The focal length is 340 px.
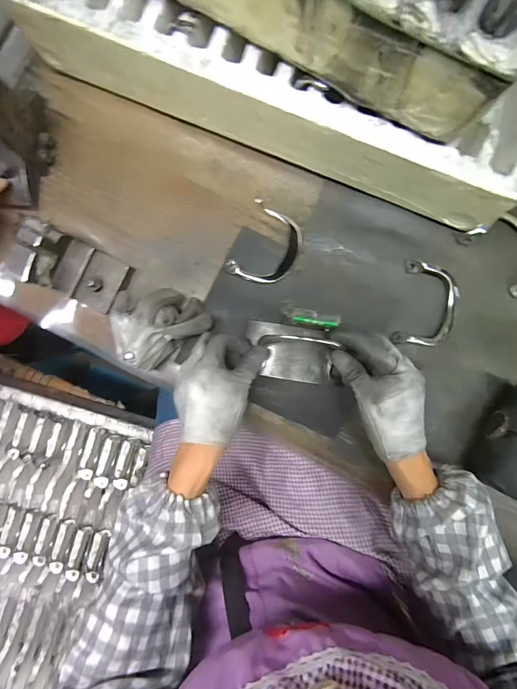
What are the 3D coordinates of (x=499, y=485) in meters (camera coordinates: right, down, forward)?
(0.244, 0.143, 0.342)

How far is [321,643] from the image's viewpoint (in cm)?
24.8

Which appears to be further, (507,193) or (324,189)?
(324,189)

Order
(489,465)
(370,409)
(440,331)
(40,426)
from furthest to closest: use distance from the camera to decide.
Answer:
(40,426)
(440,331)
(489,465)
(370,409)

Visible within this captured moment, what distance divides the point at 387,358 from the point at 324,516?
0.783 feet

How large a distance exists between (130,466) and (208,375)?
17.66 inches

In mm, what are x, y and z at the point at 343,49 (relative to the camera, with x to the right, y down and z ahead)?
(67, -234, 267)

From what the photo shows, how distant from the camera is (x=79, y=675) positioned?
27.7cm

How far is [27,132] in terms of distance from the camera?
1.178ft

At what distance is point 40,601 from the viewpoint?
2.042 ft

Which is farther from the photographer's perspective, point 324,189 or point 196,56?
point 324,189

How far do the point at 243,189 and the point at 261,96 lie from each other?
10.6 centimetres

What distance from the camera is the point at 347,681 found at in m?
0.222

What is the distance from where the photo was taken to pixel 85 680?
0.276 meters

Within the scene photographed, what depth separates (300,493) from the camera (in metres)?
0.444

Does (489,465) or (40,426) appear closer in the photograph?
(489,465)

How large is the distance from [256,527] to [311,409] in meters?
0.186

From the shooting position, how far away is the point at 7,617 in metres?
0.651

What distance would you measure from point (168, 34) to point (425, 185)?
0.282 m

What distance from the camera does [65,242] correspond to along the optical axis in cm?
36.4

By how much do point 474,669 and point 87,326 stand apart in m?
0.501

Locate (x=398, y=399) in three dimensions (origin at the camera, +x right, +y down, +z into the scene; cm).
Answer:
(12.6, 5.0, 30.5)

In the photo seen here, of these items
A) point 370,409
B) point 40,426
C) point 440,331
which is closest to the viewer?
point 370,409
